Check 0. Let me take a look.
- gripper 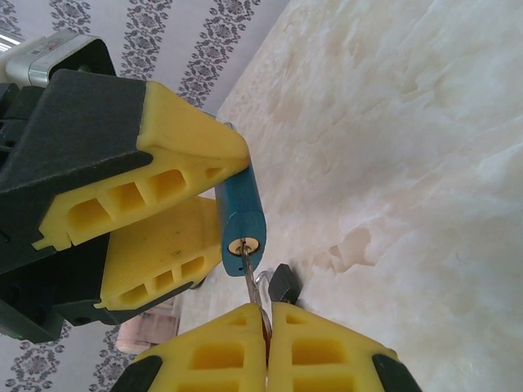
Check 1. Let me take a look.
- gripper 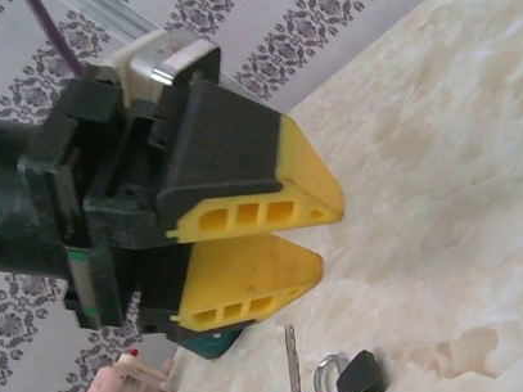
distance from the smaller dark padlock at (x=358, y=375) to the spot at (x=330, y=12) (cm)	52.9
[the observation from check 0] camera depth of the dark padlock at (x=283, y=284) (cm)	25.0
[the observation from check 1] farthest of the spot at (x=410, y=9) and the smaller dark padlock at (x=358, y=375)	spot at (x=410, y=9)
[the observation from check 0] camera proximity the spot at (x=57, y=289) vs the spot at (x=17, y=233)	spot at (x=17, y=233)
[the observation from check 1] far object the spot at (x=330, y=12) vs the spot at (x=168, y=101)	spot at (x=330, y=12)
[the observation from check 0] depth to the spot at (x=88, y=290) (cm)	11.5
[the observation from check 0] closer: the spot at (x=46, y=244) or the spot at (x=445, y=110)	spot at (x=46, y=244)
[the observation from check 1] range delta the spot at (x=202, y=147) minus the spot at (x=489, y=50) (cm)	-22.2
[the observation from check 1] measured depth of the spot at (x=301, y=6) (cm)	69.7
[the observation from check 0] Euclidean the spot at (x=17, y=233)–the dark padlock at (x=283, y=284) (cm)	19.5
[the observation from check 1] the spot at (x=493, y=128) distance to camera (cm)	32.6
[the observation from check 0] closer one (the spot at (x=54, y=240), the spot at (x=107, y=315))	spot at (x=54, y=240)
